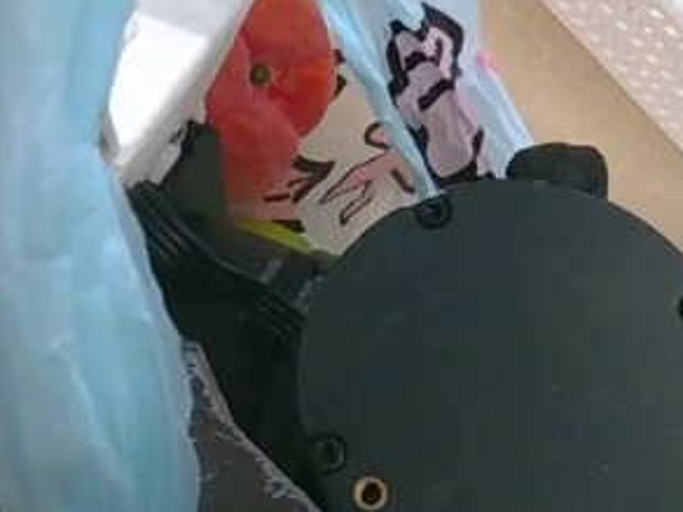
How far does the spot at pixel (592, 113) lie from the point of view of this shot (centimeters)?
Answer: 47.0
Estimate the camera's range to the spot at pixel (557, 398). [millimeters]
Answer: 134
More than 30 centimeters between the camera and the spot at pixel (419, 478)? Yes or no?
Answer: no
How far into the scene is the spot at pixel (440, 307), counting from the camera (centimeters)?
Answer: 14.0
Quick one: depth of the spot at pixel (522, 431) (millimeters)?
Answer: 134
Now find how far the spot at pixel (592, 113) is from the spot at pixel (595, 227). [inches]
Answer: 13.6
